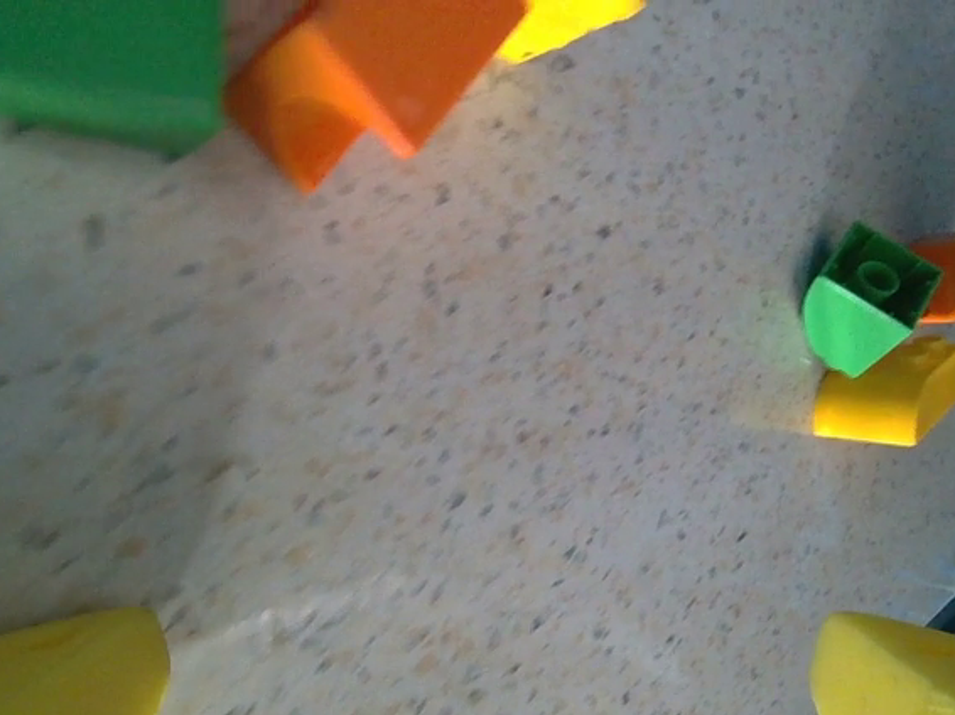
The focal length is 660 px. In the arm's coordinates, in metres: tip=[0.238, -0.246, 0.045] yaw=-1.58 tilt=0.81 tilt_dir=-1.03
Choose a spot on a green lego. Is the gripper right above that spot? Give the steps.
Green lego: at (869, 295)
Spot straight below the gripper: (362, 580)
Offset right in the image ≈ 0.167 m
Offset up in the image ≈ 0.059 m
Image right, in the arm's axes = (cos(yaw), sin(yaw)) = (cos(-1.58), sin(-1.58)) = (-0.009, -1.000)
Image up, in the arm's axes = (-sin(yaw), cos(yaw)) = (1.000, -0.009)
Move = offset right × image right + offset up × image up = 0.167 × (-0.009, -1.000) + 0.059 × (1.000, -0.009) = (0.057, -0.168) m
Goal = tip + move = (0.238, -0.246) + (0.057, -0.168) = (0.295, -0.414) m
Distance to move = √(0.057² + (-0.168)²) = 0.177 m
Lined up (within 0.02 m)? 0.177 ≥ 0.02, so no
